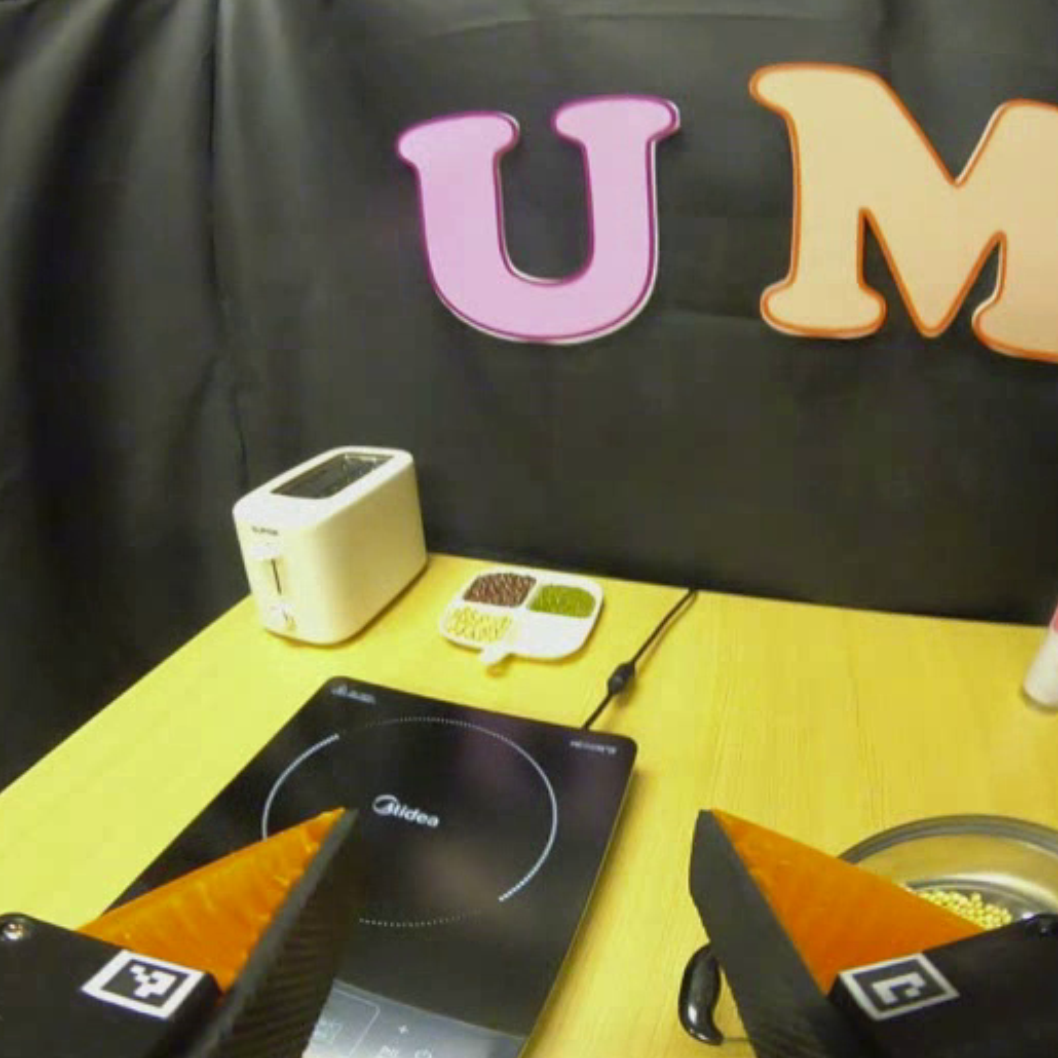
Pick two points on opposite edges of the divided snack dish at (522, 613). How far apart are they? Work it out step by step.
True size ≈ 15.5 cm
Edge pixels: (446, 608), (595, 625)
Apparent size = sqrt((595 - 446)^2 + (625 - 608)^2) = 150 px
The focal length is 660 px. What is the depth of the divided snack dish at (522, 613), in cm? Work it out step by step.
Distance from the camera = focal length * true size / apparent size = 660 * 15.5 / 150 = 68.2 cm
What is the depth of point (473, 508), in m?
0.753
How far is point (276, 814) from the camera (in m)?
0.366
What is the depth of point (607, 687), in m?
0.536
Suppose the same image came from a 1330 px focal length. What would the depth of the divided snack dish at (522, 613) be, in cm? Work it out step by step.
Distance from the camera = focal length * true size / apparent size = 1330 * 15.5 / 150 = 137.4 cm
